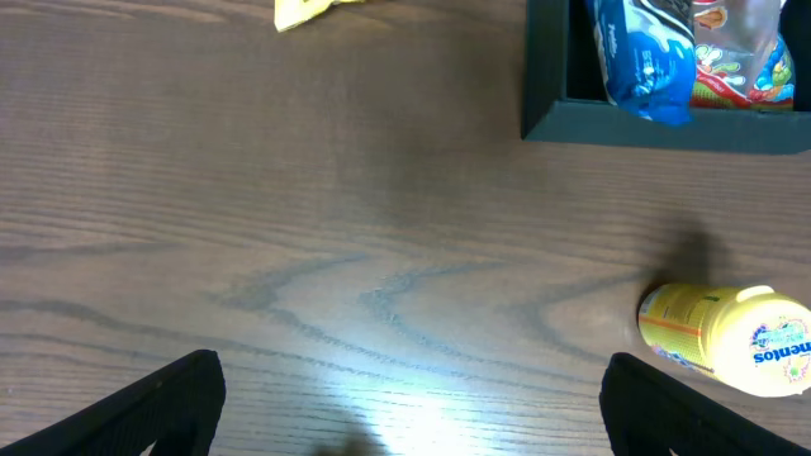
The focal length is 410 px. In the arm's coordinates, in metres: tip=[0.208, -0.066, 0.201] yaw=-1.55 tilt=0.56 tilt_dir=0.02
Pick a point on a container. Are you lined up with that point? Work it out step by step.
Container: at (730, 331)
Where the gripper would land: (406, 302)
Error right in the image ≈ 0.171 m
Error up in the image ≈ -0.008 m
Image right, in the arm's axes = (cos(yaw), sin(yaw)) = (cos(-1.55), sin(-1.55)) = (0.021, -1.000)
Image up, in the arm's axes = (-sin(yaw), cos(yaw)) = (1.000, 0.021)
Move = error right · image right + error up · image up = 0.171 · (0.021, -1.000) + (-0.008) · (1.000, 0.021) = (-0.004, -0.171) m
New position = tip + move = (0.208, -0.066) + (-0.004, -0.171) = (0.204, -0.237) m
Distance to move = √((-0.004)² + (-0.171)²) = 0.171 m
Lined up (within 0.02 m)? 0.171 ≥ 0.02, so no
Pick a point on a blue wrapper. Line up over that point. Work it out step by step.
Blue wrapper: at (643, 27)
Where the gripper would land: (406, 302)
Error right in the image ≈ 0.124 m
Error up in the image ≈ 0.151 m
Image right, in the arm's axes = (cos(yaw), sin(yaw)) = (cos(-1.55), sin(-1.55)) = (0.021, -1.000)
Image up, in the arm's axes = (-sin(yaw), cos(yaw)) = (1.000, 0.021)
Move = error right · image right + error up · image up = 0.124 · (0.021, -1.000) + 0.151 · (1.000, 0.021) = (0.154, -0.121) m
New position = tip + move = (0.208, -0.066) + (0.154, -0.121) = (0.362, -0.187) m
Distance to move = √(0.154² + (-0.121)²) = 0.196 m
Already lined up (within 0.02 m)? 0.196 ≥ 0.02, so no
